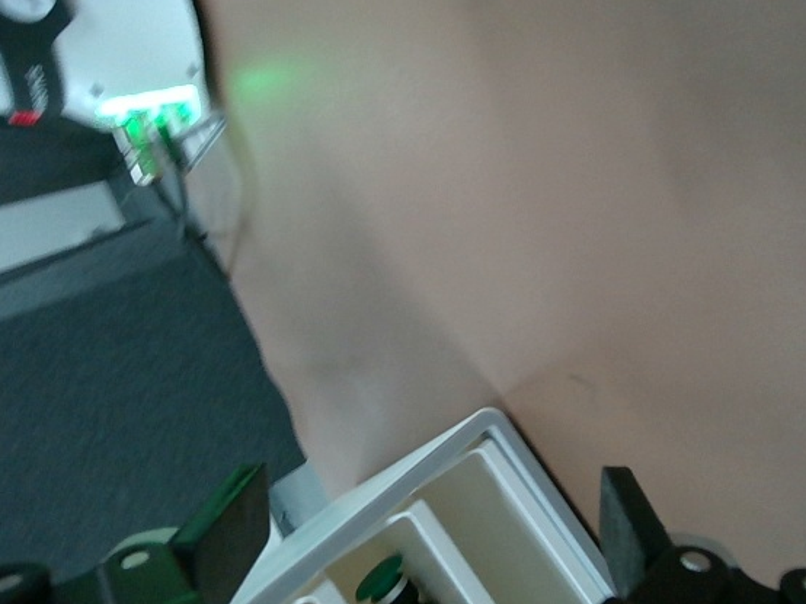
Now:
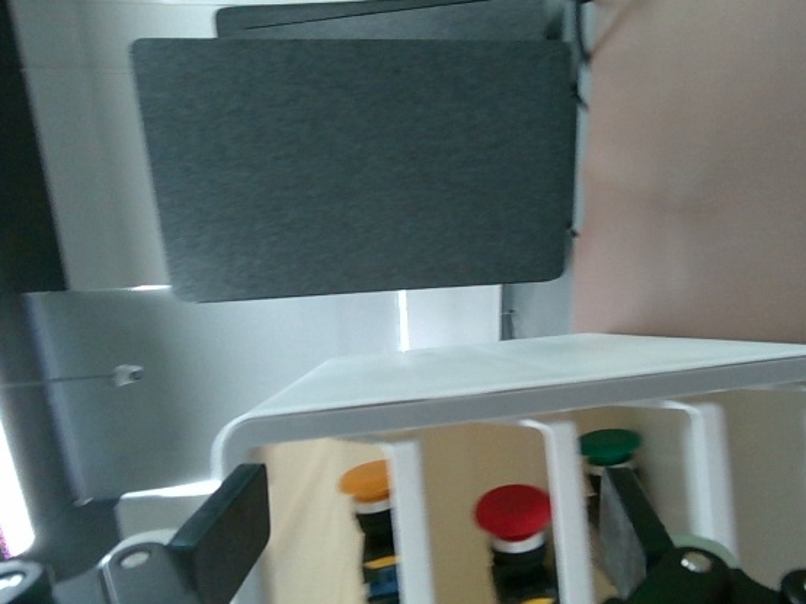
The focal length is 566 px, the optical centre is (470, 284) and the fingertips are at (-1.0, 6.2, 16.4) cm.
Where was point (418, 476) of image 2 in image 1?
out of view
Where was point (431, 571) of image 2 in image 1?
out of view
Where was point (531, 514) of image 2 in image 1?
out of view
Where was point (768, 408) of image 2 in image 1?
[462, 478]
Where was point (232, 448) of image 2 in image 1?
out of view
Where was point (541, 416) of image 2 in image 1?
[304, 590]
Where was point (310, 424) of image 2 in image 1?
out of view
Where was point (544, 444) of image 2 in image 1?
out of view
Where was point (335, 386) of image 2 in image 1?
out of view
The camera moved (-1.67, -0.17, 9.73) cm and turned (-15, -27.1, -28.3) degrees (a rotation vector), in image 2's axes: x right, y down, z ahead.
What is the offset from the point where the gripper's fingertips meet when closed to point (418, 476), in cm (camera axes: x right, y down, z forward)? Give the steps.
Match in image 1: out of view, so can't triangulate
Estimated depth ≈ 22.5 cm
Right of the camera = (x − centre x) × depth / focal length = (418 − 470) × 22.5 / 566 = -2.1 cm
Down from the camera = (y − centre y) × depth / focal length = (476 − 284) × 22.5 / 566 = 7.6 cm
Offset = (right, down, depth) − fingertips = (-2.1, 7.6, 22.5) − (-1.0, 6.2, 16.4) = (-1.1, 1.4, 6.1) cm
If I closed now, would that point be between the fingertips? no
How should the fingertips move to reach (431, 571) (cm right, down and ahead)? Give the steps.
Match in image 1: out of view, so can't triangulate
Estimated depth ≈ 22.6 cm
Right of the camera = (x − centre x) × depth / focal length = (431 − 470) × 22.6 / 566 = -1.6 cm
Down from the camera = (y − centre y) × depth / focal length = (571 − 284) × 22.6 / 566 = 11.5 cm
Offset = (right, down, depth) − fingertips = (-1.6, 11.5, 22.6) − (-1.0, 6.2, 16.4) = (-0.6, 5.3, 6.2) cm
If I closed now, would that point be between the fingertips? no
